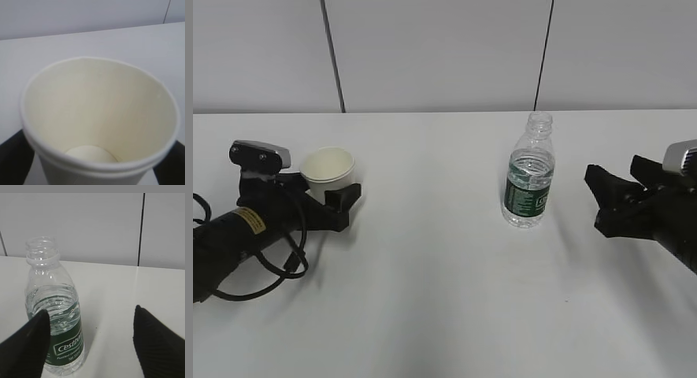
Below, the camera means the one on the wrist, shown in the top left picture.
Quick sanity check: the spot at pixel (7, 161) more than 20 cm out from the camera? No.
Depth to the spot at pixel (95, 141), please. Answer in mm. 154 mm.
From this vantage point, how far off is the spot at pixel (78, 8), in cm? 34.6 cm.
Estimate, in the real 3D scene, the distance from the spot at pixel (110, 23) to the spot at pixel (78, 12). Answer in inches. 3.1 in.
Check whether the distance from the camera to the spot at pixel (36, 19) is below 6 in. No.
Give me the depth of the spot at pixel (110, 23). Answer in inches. 15.8 in.
